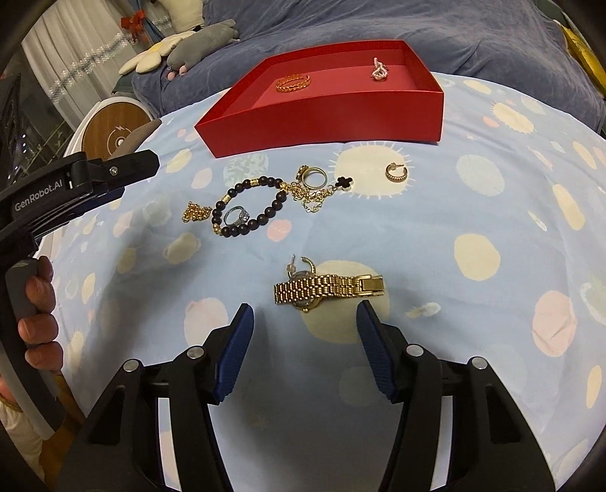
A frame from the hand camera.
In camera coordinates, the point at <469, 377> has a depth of 54 mm.
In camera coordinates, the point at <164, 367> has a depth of 69 mm.
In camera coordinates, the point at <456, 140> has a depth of 165 mm.
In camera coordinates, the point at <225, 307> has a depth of 146 mm.
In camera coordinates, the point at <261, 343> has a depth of 128 mm.
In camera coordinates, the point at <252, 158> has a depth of 211 mm.
